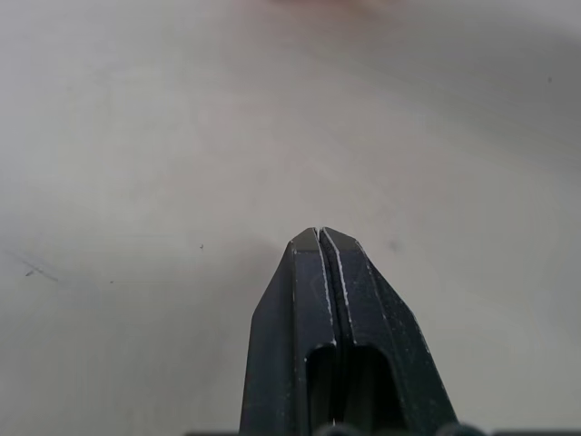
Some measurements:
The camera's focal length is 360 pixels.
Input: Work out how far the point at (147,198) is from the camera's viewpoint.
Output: Looks like 127 mm.
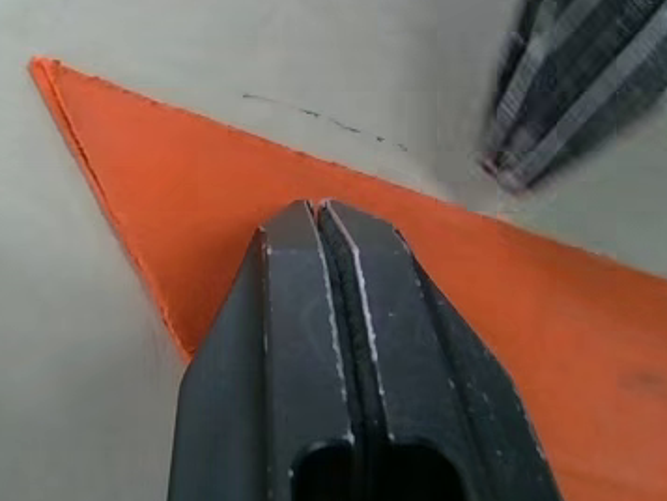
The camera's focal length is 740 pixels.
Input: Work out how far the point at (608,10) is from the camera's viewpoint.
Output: Looks like 103 mm.
